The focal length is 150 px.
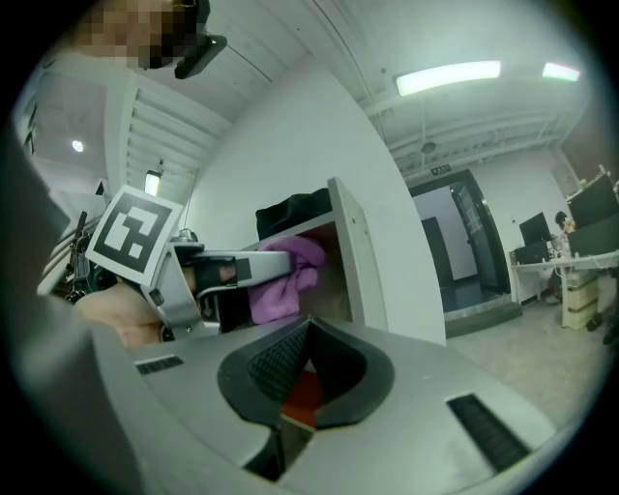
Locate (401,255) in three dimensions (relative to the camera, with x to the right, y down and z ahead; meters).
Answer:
(0.157, 0.021, 0.223)

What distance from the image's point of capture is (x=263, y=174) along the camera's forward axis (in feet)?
1.723

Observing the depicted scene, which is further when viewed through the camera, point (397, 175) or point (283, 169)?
point (283, 169)

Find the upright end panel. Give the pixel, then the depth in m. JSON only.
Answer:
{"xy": [351, 252], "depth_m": 0.139}

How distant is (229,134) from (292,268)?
5.183 ft

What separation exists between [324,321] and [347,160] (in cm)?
34.9

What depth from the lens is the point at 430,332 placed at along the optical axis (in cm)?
17.1

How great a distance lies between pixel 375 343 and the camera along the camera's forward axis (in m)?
0.062

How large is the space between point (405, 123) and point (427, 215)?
2137 millimetres

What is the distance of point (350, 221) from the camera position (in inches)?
6.26

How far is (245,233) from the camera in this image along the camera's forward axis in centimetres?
52.0

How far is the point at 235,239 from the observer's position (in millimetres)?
559

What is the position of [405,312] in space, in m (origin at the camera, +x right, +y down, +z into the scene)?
(0.159, 0.114, 0.201)

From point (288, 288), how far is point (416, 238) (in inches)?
8.62

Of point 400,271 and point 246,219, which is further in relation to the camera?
point 246,219

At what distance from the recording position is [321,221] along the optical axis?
0.546ft

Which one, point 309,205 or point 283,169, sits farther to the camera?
point 283,169

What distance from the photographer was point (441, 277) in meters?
2.355
